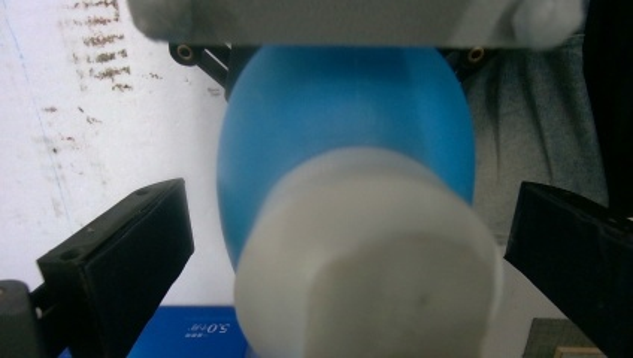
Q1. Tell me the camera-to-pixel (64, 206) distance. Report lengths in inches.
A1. Its depth is about 10.5 inches.

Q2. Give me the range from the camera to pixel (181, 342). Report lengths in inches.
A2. About 10.1 inches from the camera.

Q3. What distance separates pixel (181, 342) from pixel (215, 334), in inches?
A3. Roughly 1.0 inches in a straight line.

